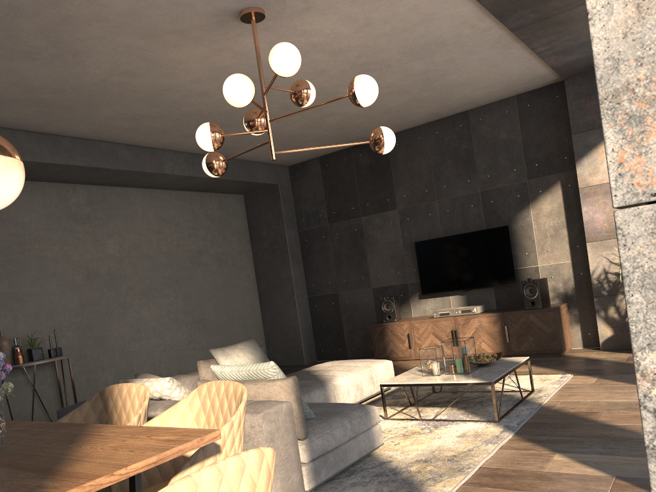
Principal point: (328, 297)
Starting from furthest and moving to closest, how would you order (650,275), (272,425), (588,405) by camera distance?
(588,405) → (272,425) → (650,275)

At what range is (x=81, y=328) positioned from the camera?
650 cm

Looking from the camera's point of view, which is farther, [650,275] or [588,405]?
[588,405]

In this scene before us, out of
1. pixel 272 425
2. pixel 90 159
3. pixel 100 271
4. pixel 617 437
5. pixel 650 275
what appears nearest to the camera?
pixel 650 275

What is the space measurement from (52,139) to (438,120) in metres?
4.53

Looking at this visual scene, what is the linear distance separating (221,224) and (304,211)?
1.26 meters

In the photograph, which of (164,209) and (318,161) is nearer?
(164,209)

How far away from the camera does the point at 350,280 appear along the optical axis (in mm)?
8295

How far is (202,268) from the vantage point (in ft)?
26.5

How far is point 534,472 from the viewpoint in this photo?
3052mm

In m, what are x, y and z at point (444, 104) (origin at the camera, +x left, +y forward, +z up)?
(-1.37, 6.66, 2.27)

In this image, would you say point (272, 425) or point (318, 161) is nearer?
point (272, 425)

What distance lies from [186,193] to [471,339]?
5.03 meters

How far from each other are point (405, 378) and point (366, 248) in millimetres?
3771

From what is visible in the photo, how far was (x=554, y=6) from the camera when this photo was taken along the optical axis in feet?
14.1

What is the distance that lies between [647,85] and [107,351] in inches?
270

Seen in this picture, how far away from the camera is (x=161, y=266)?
7504 mm

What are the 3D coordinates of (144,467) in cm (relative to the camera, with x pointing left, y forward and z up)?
(50, 153, -46)

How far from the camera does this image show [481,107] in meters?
6.94

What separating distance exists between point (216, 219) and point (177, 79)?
372cm

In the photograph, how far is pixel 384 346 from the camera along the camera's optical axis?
7474mm

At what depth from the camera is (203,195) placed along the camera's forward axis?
8235mm

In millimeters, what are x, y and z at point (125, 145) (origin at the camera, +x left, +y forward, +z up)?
(2278, 6356, 1709)
